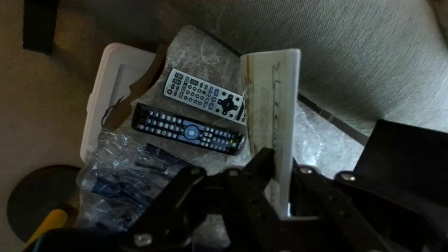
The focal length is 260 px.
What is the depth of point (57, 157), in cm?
93.9
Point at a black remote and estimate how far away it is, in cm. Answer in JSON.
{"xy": [189, 129], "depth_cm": 45.2}
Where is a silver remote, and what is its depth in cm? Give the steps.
Pixel: (204, 94)
Edges: (202, 110), (212, 84)
Apparent size = sqrt((212 - 202)**2 + (110 - 84)**2) = 28 px
Real size ~ 5.0 cm
Depth = focal length * real size / apparent size = 260 * 5.0 / 28 = 46.4 cm
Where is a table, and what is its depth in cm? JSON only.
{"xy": [196, 45], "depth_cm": 45.5}
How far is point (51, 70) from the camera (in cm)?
87.3
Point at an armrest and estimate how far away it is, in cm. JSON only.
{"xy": [332, 42], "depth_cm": 37.2}
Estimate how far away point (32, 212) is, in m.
0.953
